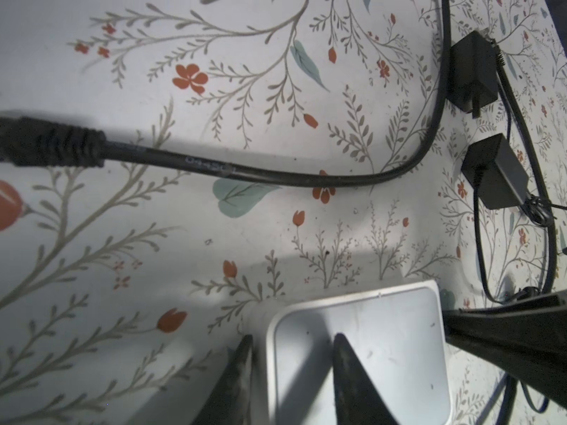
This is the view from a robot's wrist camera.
Please estimate how far the spot at (55, 210) lies from the spot at (438, 50). In centimeters, please. Just the number. 28.9
Work out how far the spot at (79, 250) is from the camera's viewpoint. In centimeters, please. Just the number. 8.5
Give me the range from the camera to the spot at (385, 359). In centimeters, please. Just the number. 10.7
quick check: the spot at (350, 31) or the spot at (179, 156) closer to cam? spot at (179, 156)
Work out how far the spot at (209, 172) is from the camera's viewpoint. In centimeters, please. Just the number. 9.5
Tell me: the spot at (55, 210) or the spot at (438, 50), which is nearer the camera? spot at (55, 210)
